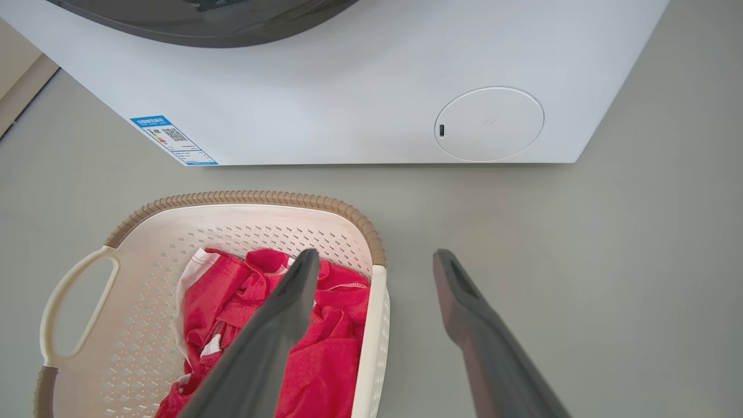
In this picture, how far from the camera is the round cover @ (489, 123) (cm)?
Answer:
27.2cm
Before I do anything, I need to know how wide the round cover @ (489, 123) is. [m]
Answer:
0.099m
